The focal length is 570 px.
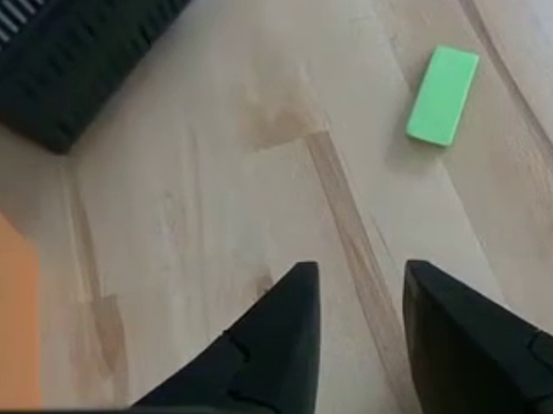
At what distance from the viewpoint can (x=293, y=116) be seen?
0.273m

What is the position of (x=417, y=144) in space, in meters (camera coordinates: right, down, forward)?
(0.065, -0.029, 0.260)

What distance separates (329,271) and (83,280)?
4.14 inches

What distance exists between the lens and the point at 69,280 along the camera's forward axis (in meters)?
0.253

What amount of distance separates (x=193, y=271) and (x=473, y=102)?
15.1cm

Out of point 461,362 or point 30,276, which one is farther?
point 30,276

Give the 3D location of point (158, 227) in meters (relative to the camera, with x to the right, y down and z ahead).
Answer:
(-0.051, 0.009, 0.258)

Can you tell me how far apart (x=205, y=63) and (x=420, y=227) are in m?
0.135

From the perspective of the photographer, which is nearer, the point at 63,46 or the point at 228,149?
the point at 63,46

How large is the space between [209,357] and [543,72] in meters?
0.254

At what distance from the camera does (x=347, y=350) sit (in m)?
0.227

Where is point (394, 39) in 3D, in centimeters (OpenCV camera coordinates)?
(6.0, -8.5, 28.5)

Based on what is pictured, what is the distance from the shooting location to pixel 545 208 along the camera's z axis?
24.1 cm

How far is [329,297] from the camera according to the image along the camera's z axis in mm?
237

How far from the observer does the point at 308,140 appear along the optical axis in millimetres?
267

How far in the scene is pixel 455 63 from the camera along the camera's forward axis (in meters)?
0.264

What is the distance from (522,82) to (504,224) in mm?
75

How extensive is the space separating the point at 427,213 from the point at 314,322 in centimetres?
17.2

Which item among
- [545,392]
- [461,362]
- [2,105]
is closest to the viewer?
[545,392]

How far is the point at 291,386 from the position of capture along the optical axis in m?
0.067

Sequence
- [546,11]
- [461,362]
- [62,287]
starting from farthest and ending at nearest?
[546,11], [62,287], [461,362]

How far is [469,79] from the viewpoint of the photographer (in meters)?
0.261

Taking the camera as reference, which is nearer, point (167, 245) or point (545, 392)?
point (545, 392)
